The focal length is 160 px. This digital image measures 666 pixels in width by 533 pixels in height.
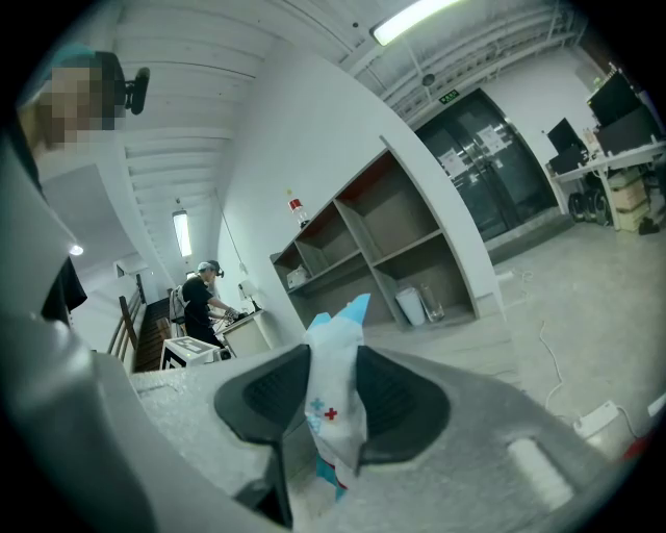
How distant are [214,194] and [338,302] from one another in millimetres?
2440

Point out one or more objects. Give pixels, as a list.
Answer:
- white-and-blue packet (335,329)

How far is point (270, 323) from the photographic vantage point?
5.366 feet

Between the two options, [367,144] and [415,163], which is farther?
[367,144]

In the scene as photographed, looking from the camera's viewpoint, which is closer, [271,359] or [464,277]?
[271,359]

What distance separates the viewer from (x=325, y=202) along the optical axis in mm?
724

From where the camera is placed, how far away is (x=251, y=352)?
3.640ft

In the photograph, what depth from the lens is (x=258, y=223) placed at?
119.1cm

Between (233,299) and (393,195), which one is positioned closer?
(393,195)

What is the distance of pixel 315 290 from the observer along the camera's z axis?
97.0cm

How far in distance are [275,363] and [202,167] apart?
2.466 metres

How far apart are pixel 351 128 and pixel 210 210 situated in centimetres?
268.0

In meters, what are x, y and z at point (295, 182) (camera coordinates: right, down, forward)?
(-0.226, -0.485, 0.813)

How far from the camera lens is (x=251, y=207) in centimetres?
121.4

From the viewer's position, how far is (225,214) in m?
1.733

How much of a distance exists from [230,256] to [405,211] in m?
2.248

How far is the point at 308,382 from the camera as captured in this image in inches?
3.72

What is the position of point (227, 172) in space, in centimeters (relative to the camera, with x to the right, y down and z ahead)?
(-122.3, -109.0, 141.6)
